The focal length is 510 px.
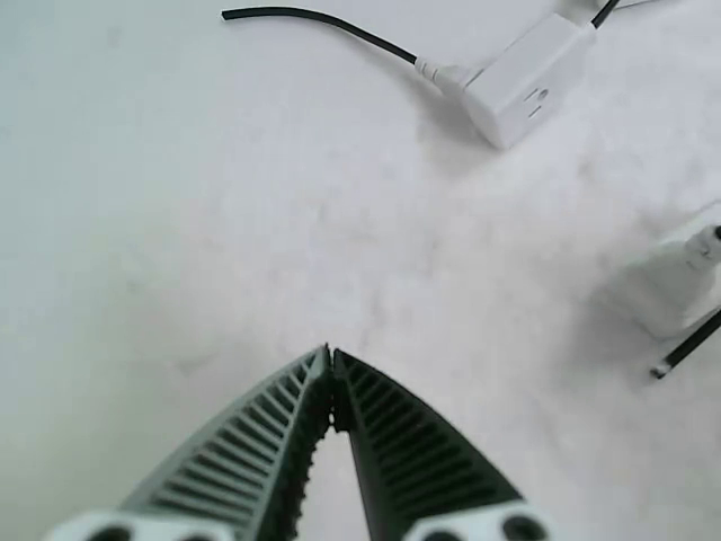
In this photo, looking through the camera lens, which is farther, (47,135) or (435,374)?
(47,135)

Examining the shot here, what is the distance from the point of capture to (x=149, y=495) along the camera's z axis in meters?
0.080

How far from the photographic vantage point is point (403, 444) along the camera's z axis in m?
0.094

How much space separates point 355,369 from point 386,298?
70mm

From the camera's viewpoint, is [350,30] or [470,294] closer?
[470,294]

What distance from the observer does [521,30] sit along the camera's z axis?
0.674 feet

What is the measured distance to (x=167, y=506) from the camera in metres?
0.078

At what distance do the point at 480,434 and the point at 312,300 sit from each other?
0.073 metres

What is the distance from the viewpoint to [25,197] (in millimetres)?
222

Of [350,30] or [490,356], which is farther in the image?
[350,30]

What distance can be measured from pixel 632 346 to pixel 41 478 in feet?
0.686

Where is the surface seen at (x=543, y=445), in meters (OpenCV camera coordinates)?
(0.061, 0.057, 0.162)

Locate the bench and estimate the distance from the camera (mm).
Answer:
[170,225], 206 mm

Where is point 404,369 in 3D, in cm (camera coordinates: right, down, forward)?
(1.9, 3.6, 17.5)

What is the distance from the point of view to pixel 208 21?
23.2 cm

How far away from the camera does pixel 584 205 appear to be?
0.182 meters

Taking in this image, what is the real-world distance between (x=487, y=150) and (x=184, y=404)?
145 millimetres

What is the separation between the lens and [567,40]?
0.581 feet
